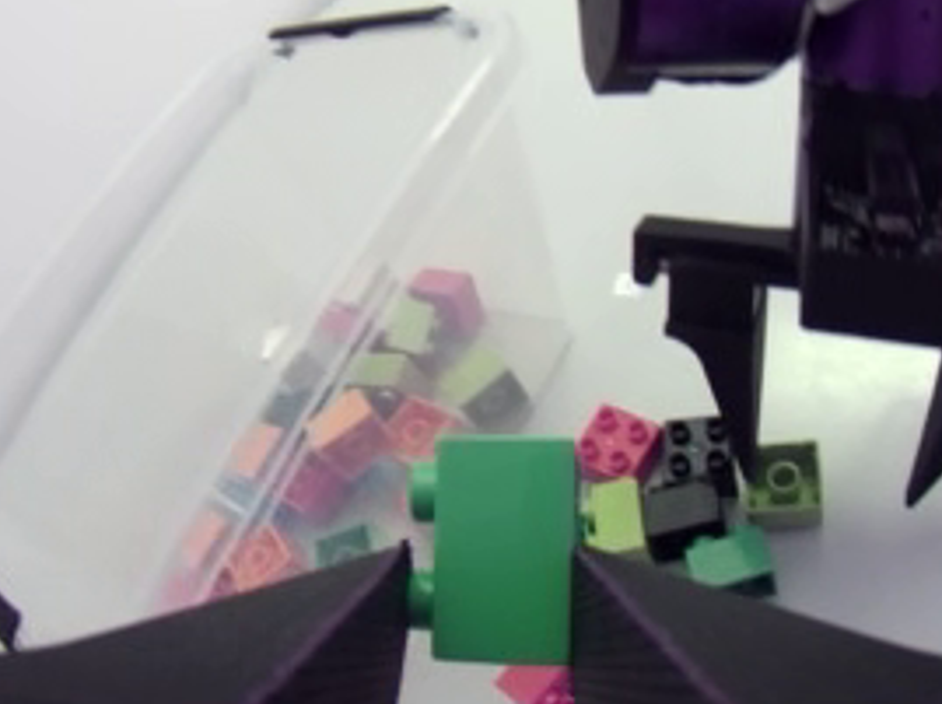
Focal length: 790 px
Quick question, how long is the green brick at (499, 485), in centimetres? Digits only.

2.9

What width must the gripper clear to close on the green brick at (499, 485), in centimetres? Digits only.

1.7

